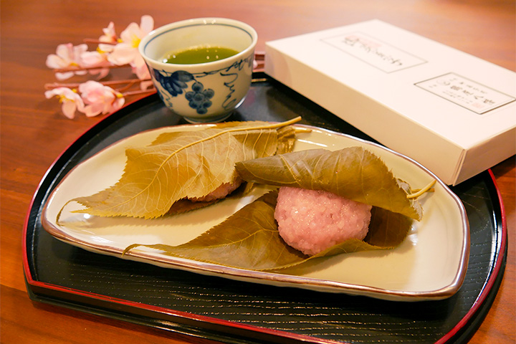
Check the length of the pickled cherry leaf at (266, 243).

149 millimetres

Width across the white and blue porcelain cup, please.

77 millimetres

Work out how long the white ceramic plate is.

220 millimetres

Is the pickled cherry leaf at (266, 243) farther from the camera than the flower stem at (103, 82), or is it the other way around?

the flower stem

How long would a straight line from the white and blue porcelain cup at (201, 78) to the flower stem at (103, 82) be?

145 millimetres

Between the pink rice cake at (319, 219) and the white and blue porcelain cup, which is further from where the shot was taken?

the white and blue porcelain cup

